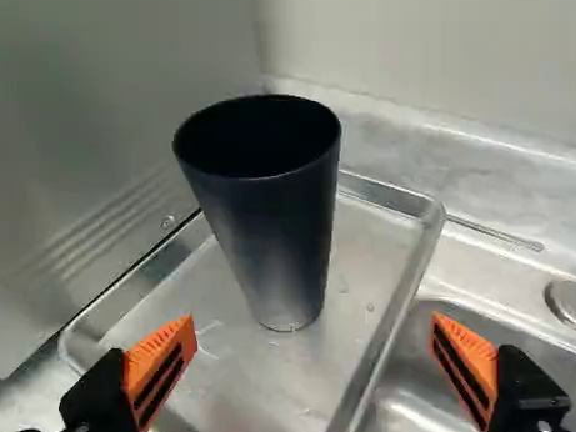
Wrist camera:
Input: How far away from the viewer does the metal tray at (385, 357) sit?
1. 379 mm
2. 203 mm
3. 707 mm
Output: 2. 203 mm
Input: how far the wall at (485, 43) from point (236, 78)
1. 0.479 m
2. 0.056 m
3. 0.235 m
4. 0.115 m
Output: 3. 0.235 m
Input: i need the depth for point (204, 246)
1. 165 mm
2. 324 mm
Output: 2. 324 mm
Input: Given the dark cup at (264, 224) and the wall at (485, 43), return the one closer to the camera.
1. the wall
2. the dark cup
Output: 2. the dark cup
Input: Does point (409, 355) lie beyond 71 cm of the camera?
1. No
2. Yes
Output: 1. No
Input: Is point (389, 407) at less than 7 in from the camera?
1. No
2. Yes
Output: 1. No
